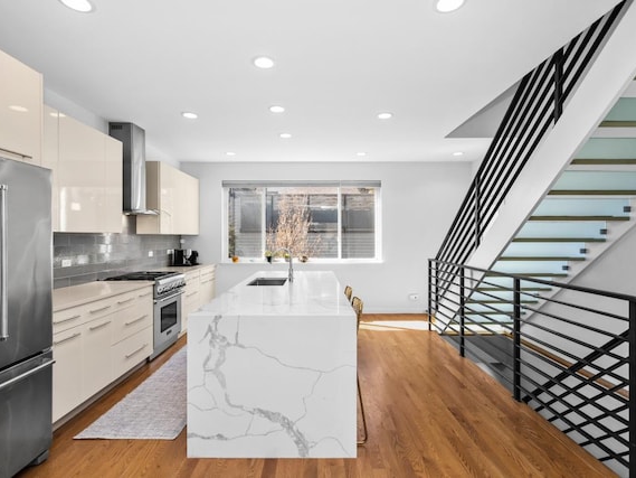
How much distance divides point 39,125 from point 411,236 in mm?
5324

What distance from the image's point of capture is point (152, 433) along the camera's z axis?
8.30 feet

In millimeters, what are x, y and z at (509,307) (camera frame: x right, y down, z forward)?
(2517, 898, 5014)

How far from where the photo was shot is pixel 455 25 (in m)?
2.25

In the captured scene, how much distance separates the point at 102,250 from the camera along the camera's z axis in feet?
13.5

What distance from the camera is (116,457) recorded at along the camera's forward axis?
7.44 ft

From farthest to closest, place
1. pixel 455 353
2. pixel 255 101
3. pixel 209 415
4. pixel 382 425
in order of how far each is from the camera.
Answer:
pixel 455 353
pixel 255 101
pixel 382 425
pixel 209 415

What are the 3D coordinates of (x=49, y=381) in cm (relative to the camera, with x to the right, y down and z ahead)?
(-158, 84, 223)

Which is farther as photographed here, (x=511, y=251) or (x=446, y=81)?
(x=511, y=251)

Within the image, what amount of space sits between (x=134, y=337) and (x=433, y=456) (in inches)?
107

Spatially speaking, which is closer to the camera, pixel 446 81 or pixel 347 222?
pixel 446 81

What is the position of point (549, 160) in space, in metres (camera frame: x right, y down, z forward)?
(1.55, -0.52, 2.55)

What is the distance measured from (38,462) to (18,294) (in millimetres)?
1025

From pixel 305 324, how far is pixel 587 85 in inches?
84.3

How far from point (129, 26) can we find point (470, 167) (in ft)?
18.1

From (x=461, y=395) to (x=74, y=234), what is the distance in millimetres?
3784

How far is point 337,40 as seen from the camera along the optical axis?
8.01ft

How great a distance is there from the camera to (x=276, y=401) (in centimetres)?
222

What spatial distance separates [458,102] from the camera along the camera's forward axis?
139 inches

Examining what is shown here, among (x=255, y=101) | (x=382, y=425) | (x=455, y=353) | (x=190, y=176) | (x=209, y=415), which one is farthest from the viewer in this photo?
(x=190, y=176)

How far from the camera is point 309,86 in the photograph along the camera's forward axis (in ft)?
10.4

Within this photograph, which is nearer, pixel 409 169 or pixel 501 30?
pixel 501 30

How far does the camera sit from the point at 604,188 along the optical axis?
2868mm
